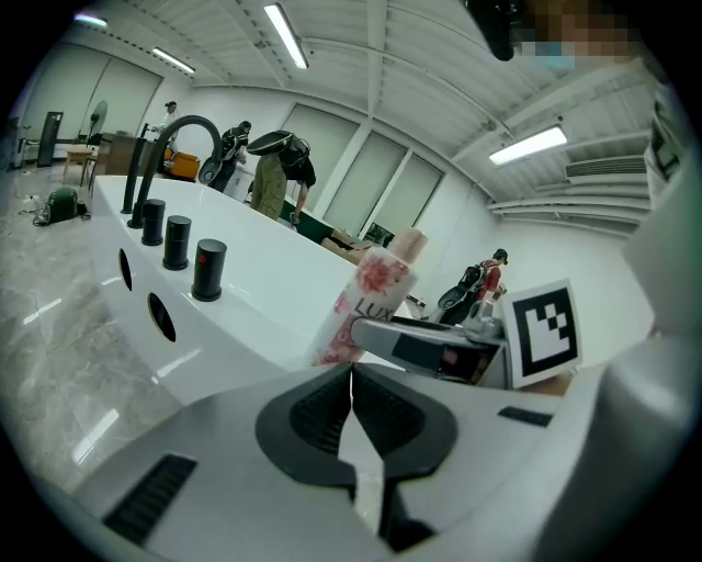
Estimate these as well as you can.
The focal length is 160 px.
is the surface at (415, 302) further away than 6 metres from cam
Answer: No.
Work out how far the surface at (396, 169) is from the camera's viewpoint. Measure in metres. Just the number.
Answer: 2.90
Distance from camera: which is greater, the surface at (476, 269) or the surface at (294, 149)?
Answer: surface at (476, 269)
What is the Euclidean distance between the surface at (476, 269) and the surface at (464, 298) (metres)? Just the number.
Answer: 0.47
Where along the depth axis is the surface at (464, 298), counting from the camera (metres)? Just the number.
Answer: 2.22
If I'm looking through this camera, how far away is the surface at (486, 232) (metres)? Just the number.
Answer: 2.98
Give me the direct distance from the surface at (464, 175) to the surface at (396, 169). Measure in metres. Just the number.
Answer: 1.47
